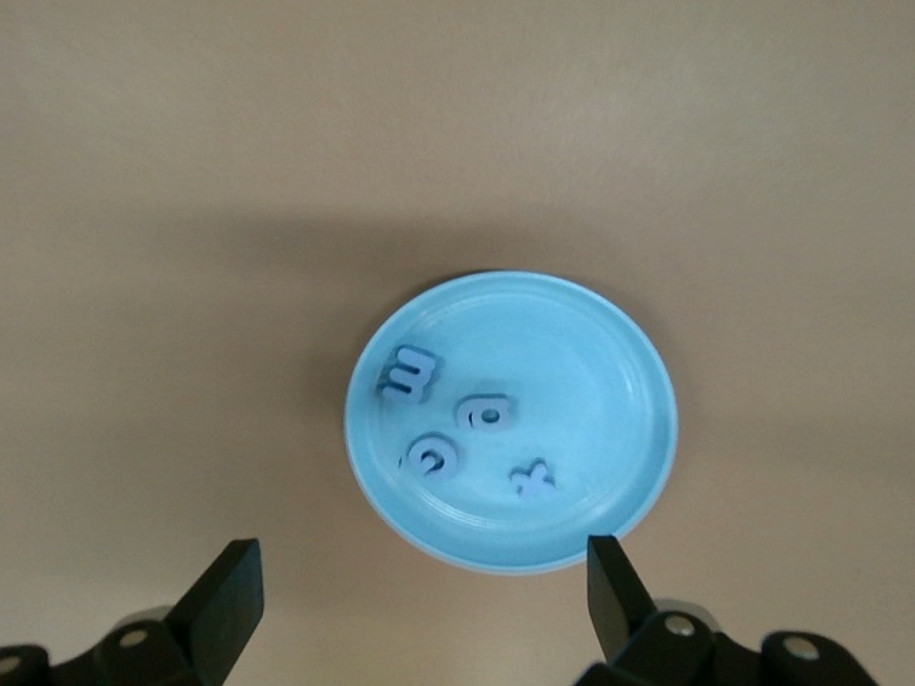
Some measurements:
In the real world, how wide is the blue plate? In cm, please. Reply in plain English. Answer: 19.6 cm or so.
